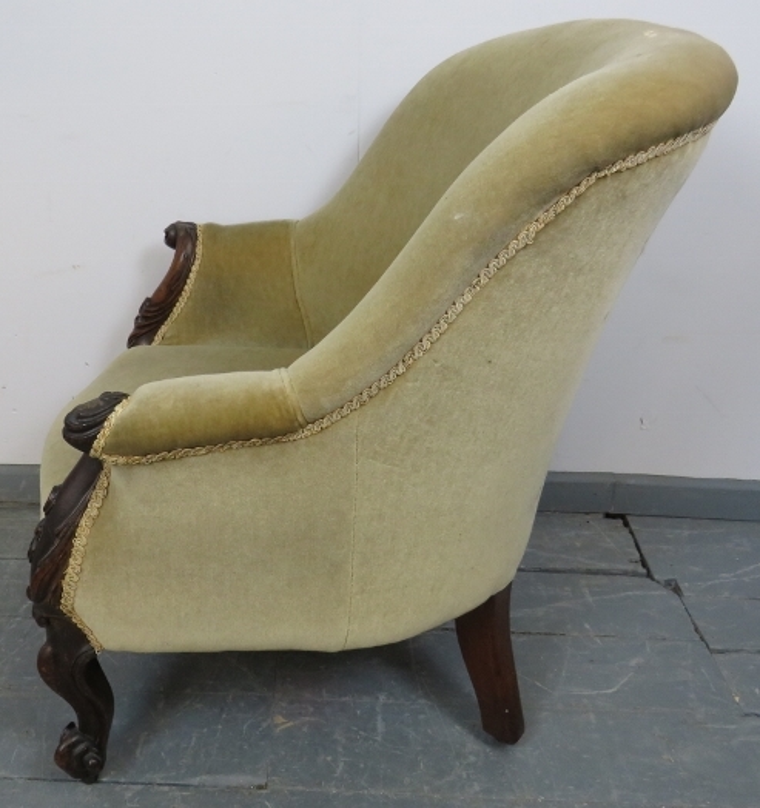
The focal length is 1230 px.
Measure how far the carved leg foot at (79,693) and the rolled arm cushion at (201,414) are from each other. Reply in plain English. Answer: About 0.43 m apart.
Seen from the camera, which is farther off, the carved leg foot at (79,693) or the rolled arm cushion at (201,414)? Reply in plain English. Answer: I think the carved leg foot.
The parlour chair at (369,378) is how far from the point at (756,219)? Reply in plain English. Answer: Just about 0.99 m.
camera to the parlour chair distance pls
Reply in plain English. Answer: That's 1.26 m.
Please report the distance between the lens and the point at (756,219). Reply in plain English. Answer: That's 1.99 m.
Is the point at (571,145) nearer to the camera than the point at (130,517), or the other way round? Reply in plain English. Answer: Closer: the point at (571,145)
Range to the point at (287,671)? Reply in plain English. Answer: I'd say 1.74 m.
